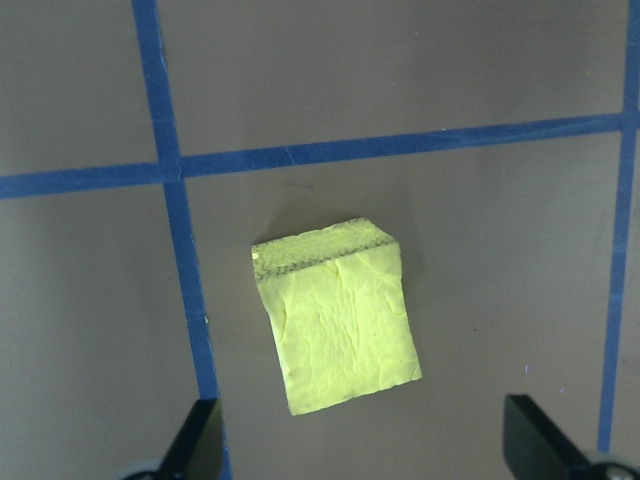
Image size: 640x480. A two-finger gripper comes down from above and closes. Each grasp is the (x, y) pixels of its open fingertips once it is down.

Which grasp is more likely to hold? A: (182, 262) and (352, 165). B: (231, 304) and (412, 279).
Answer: B

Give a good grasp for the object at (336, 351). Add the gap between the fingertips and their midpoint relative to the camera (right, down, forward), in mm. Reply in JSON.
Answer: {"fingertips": [[247, 326], [408, 283]], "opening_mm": 77, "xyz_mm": [2, 31, 214]}

